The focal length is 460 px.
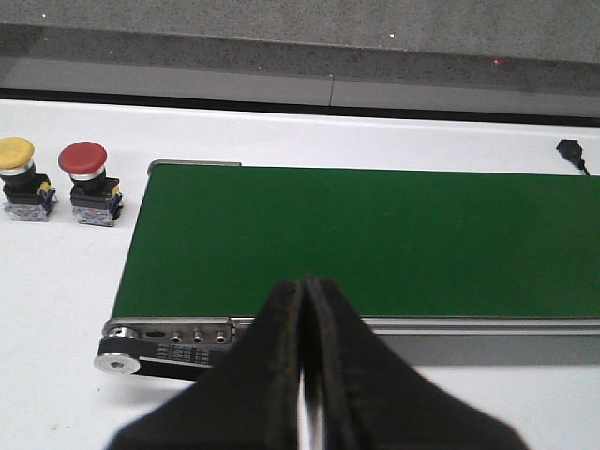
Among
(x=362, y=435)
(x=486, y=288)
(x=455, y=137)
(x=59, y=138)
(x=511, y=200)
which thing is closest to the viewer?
(x=362, y=435)

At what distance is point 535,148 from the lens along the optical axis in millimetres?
569

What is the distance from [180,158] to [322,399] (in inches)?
18.00

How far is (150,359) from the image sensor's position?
0.28 metres

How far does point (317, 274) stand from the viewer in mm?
333

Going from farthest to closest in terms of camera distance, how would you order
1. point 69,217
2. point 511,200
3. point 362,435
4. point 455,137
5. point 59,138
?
point 455,137 → point 59,138 → point 69,217 → point 511,200 → point 362,435

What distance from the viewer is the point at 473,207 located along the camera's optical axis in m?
0.39

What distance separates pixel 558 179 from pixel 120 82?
48.5 cm

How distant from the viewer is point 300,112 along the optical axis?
1.926ft

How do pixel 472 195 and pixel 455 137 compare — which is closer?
pixel 472 195

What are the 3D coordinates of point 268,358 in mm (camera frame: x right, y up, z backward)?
(-5, -26, -77)

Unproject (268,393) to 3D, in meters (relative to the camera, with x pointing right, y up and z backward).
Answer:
(-0.005, -0.027, -0.066)

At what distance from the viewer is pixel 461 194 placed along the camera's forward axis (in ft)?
1.32

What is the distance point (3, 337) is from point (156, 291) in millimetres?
141

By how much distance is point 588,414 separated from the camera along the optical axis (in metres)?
0.34

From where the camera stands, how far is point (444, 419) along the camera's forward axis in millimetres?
60

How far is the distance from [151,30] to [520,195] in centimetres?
41.2

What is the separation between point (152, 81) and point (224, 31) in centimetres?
10.9

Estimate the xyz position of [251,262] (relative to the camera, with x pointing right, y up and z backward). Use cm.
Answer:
(-3.6, -4.3, -33.5)

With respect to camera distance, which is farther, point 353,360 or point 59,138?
point 59,138

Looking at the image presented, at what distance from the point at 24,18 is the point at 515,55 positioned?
54.6 cm

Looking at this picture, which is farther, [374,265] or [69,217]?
[69,217]

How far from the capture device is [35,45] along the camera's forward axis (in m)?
0.52
